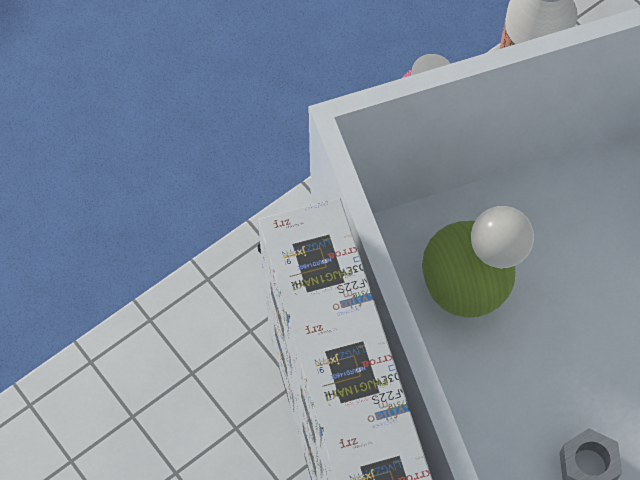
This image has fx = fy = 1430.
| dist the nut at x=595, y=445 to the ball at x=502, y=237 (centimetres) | 16.7 |
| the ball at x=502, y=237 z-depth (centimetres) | 97.3 |
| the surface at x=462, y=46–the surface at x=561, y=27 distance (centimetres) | 115.3 |
